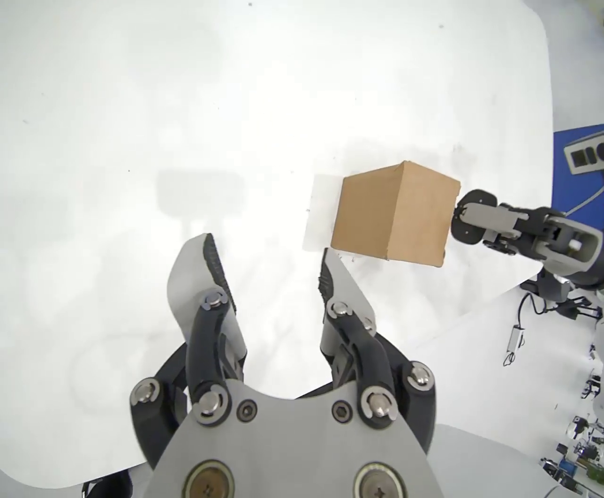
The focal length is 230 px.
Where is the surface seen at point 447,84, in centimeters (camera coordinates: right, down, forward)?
(21.8, -24.3, 30.2)

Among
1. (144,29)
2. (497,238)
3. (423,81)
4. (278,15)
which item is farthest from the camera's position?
(423,81)

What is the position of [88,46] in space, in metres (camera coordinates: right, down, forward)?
(-0.145, -0.147, 0.141)

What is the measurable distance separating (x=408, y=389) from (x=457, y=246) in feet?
1.220

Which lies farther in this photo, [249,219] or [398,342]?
[398,342]

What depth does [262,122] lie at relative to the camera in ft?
0.669

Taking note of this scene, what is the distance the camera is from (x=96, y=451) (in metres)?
0.163

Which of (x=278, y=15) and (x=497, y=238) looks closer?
(x=278, y=15)

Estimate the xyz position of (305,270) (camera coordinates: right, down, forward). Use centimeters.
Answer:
(1.2, 1.7, 24.2)

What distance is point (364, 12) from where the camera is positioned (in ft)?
0.767

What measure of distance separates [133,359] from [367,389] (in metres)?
0.194

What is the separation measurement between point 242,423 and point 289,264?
18.2cm

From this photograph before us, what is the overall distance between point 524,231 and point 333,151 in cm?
19.5

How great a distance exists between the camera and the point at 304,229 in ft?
0.773

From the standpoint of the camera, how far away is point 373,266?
28.5 cm

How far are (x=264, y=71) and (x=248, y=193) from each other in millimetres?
112

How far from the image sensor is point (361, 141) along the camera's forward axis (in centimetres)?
25.4

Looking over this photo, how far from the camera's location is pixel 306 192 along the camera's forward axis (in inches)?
9.12

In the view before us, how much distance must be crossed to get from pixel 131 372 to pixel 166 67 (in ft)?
0.794

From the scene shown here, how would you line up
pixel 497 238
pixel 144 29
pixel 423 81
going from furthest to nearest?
1. pixel 423 81
2. pixel 497 238
3. pixel 144 29

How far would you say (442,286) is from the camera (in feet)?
1.159

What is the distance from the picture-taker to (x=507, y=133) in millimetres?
382

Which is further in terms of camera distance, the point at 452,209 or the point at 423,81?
the point at 423,81
